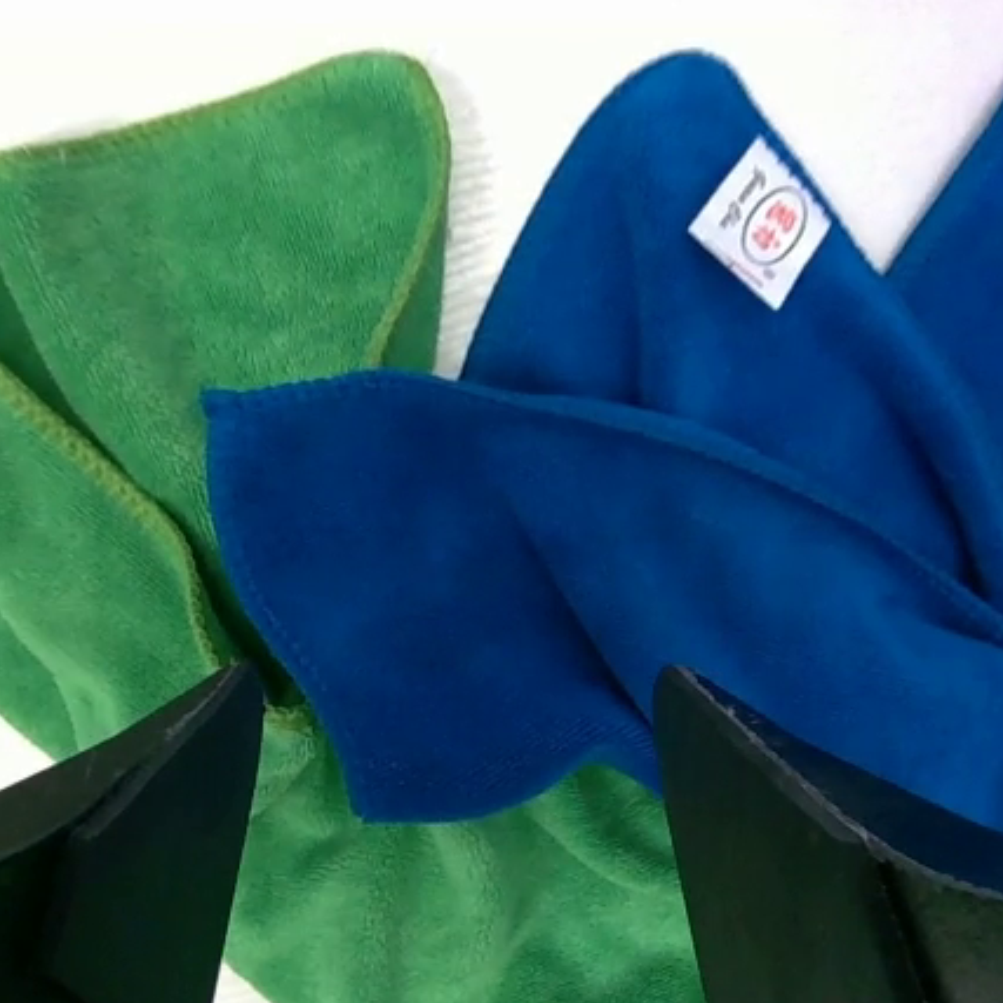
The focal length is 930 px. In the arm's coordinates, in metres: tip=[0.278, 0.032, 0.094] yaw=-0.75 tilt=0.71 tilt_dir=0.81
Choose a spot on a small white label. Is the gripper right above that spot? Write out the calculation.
Small white label: at (762, 224)
Where the gripper would land: (457, 621)
Error right in the picture ≈ 0.065 m
Error up in the picture ≈ 0.084 m
Picture right, in the arm's axes = (cos(yaw), sin(yaw)) = (cos(-0.75), sin(-0.75)) = (0.732, -0.682)
Picture up, in the arm's axes = (-sin(yaw), cos(yaw)) = (0.682, 0.732)
Move = error right × picture right + error up × picture up = 0.065 × (0.732, -0.682) + 0.084 × (0.682, 0.732) = (0.105, 0.017) m
New position = tip + move = (0.278, 0.032) + (0.105, 0.017) = (0.383, 0.049) m
Distance to move = √(0.105² + 0.017²) = 0.106 m
Lined up (within 0.02 m)? 0.106 ≥ 0.02, so no
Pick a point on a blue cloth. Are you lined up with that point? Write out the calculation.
Blue cloth: at (804, 503)
Where the gripper would land: (457, 621)
Error right in the picture ≈ 0.076 m
Error up in the picture ≈ 0.026 m
Picture right, in the arm's axes = (cos(yaw), sin(yaw)) = (cos(-0.75), sin(-0.75)) = (0.732, -0.682)
Picture up, in the arm's axes = (-sin(yaw), cos(yaw)) = (0.682, 0.732)
Move = error right × picture right + error up × picture up = 0.076 × (0.732, -0.682) + 0.026 × (0.682, 0.732) = (0.073, -0.033) m
New position = tip + move = (0.278, 0.032) + (0.073, -0.033) = (0.351, -0.001) m
Distance to move = √(0.073² + (-0.033)²) = 0.080 m
Lined up (within 0.02 m)? 0.080 ≥ 0.02, so no
